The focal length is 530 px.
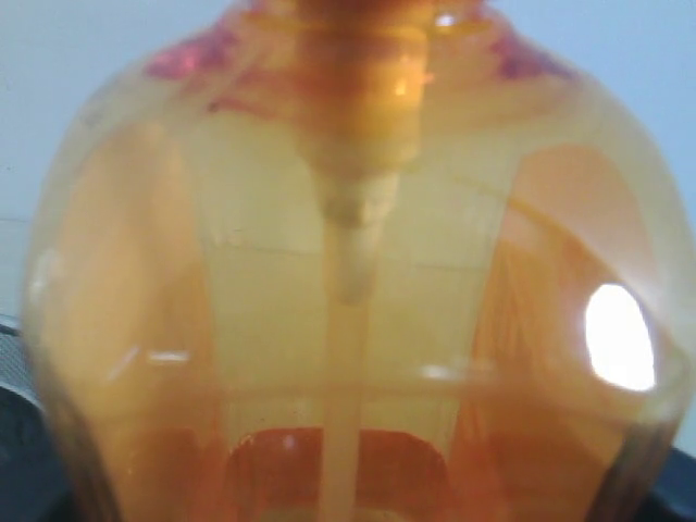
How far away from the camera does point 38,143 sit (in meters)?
0.411

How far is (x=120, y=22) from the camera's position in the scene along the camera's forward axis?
0.354m

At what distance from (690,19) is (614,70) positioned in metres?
0.045

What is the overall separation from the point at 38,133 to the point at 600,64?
1.292 ft

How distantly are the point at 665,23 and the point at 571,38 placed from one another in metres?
0.050

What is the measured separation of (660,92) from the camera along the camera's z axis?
0.330 metres

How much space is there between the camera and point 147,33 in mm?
355

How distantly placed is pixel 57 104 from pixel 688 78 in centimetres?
42.0

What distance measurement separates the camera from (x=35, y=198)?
43.9 centimetres

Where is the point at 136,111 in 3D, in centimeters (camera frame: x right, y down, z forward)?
(-14.9, -9.0, 38.4)

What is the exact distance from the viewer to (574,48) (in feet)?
1.065

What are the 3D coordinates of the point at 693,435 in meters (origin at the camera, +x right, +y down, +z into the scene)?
(0.176, 0.100, 0.274)

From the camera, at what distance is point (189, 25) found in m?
0.348

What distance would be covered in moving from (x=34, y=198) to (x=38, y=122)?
7.0 centimetres

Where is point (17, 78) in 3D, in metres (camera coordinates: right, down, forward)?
(-0.234, -0.113, 0.385)

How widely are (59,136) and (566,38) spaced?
0.358 m

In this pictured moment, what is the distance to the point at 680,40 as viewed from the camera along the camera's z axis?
312mm

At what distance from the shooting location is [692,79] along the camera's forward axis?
32.3 cm
